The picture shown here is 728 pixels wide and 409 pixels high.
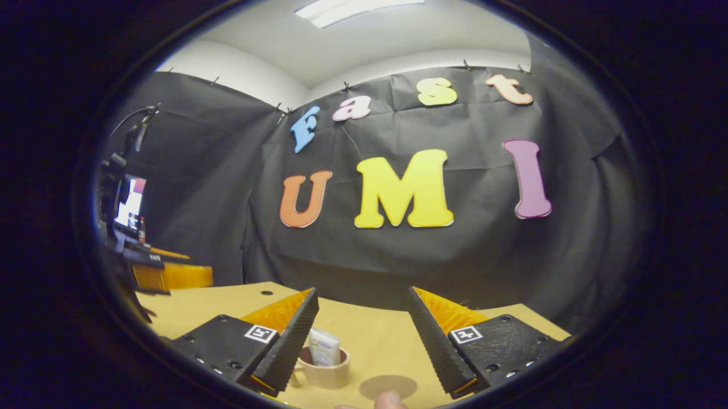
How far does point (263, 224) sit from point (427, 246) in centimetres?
88.3

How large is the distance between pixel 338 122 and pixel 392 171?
20.23 inches

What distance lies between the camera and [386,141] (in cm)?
69.6

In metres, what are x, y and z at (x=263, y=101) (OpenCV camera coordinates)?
(-0.851, -1.028, 1.089)

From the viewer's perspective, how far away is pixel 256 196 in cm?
104.9

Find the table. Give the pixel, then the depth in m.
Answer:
(375, 346), 0.297 m

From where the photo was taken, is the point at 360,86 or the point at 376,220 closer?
the point at 376,220

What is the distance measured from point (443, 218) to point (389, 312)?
0.38 meters

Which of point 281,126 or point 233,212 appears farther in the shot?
point 281,126

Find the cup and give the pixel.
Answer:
(324, 372)

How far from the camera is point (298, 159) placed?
943 mm

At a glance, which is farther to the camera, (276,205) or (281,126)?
(281,126)

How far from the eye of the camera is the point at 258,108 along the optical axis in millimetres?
1069

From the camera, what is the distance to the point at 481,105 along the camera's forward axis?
53.1cm

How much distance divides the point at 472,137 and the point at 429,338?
0.68 metres

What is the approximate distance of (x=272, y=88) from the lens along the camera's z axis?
4.090 feet

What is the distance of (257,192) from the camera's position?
1.05 metres

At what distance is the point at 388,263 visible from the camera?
54.1 cm

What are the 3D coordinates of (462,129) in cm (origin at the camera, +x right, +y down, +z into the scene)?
(36.8, -34.7, 55.5)
